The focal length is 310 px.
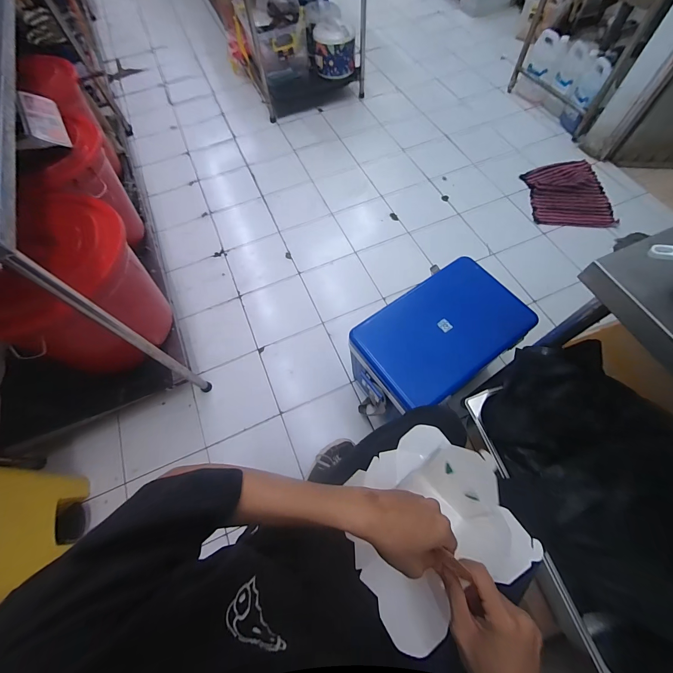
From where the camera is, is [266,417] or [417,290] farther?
[266,417]

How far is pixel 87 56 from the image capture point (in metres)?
1.884

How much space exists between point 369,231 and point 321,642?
1548mm

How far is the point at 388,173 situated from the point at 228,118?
1.168 m

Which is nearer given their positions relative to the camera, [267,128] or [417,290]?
[417,290]

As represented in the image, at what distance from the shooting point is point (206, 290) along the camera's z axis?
1454 millimetres

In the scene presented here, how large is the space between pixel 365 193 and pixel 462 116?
0.960 meters

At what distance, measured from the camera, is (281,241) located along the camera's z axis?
157.8 cm

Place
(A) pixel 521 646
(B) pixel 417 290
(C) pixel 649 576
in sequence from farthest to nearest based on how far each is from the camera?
(B) pixel 417 290
(C) pixel 649 576
(A) pixel 521 646

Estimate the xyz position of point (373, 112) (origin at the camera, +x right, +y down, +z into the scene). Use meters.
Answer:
(0.258, -1.521, 2.081)

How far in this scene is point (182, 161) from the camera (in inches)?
74.75

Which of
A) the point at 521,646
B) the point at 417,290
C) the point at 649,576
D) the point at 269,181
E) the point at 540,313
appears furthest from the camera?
the point at 269,181

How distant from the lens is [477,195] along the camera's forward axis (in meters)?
1.633

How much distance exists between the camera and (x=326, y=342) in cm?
132.0

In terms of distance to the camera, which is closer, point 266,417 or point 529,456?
point 529,456

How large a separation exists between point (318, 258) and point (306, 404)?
726 mm

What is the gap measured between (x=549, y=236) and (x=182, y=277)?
1.806 metres

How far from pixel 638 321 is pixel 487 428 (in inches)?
13.39

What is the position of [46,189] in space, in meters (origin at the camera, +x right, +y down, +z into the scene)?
(-0.918, -0.466, 0.992)

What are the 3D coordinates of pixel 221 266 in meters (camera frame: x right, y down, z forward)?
(-0.563, -0.345, 1.531)

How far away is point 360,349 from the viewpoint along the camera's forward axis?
0.912 m

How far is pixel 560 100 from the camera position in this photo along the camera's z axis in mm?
1759

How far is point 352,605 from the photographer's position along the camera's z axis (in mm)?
427
